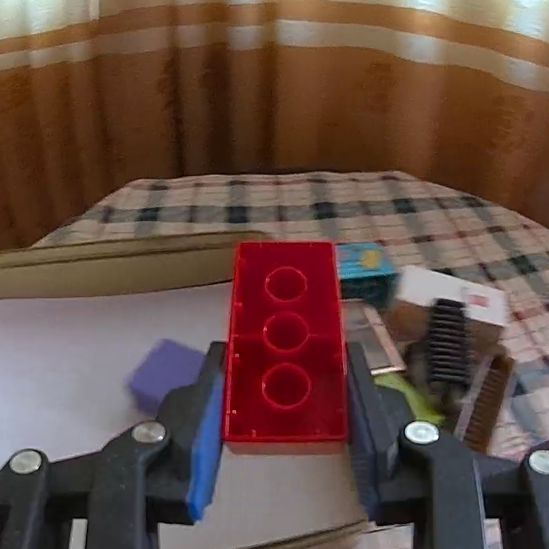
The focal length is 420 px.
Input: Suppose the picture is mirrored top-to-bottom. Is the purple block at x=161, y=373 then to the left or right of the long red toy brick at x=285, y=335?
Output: left
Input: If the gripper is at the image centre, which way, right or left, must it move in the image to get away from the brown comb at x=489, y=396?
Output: left
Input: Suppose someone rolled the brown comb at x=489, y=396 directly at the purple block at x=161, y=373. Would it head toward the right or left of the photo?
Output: left
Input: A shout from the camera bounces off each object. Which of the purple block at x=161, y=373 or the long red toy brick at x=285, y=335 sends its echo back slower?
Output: the purple block
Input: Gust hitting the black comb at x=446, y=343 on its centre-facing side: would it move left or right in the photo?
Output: right
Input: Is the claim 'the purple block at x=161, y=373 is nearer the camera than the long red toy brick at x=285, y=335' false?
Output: yes
